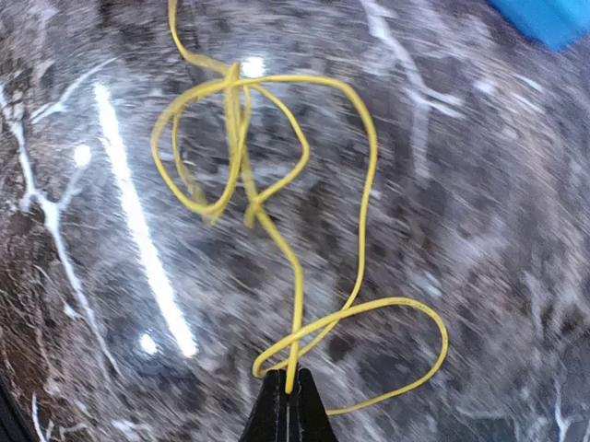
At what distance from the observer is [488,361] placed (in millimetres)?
147

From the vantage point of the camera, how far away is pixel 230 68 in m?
0.151

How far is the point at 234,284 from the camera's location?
0.488ft

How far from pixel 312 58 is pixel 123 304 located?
16.4 cm

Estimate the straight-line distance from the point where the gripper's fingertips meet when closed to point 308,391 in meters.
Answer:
0.020

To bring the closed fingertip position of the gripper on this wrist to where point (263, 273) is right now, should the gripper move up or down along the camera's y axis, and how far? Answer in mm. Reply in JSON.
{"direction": "up", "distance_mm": 27}

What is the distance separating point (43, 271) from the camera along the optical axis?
15.0cm

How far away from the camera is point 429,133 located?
14.9 cm

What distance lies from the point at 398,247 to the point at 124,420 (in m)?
0.187

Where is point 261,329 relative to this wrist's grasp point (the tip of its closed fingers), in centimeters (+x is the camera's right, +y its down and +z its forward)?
(-1.3, 0.1, 5.5)

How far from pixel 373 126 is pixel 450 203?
2.21 inches

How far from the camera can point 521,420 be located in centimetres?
14.5

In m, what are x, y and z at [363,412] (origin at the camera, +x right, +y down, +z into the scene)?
(0.042, 0.104, 0.147)

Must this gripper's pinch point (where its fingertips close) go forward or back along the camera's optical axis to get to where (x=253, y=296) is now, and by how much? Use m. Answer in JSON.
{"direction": "forward", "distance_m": 0.055}

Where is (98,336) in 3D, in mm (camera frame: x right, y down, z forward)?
(-107, 65, 149)

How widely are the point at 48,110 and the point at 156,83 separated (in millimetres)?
79

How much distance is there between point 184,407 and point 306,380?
107mm

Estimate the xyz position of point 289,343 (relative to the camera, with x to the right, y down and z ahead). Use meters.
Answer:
(0.001, 0.060, 0.148)

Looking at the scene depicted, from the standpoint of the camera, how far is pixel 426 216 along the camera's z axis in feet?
0.487

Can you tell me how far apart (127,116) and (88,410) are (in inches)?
7.12

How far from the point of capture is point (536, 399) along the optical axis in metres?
0.146

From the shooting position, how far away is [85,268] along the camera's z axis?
150 millimetres
